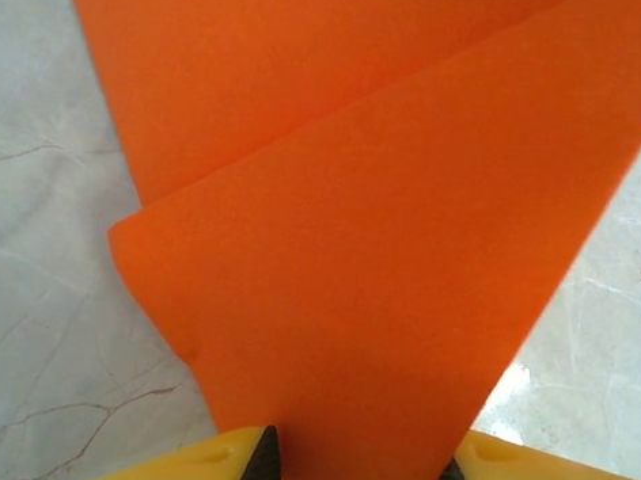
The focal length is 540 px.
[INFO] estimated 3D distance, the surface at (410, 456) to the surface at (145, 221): 62 mm.
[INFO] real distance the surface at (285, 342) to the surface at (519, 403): 63 mm.
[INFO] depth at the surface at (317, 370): 90 mm.
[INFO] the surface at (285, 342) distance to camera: 92 mm.
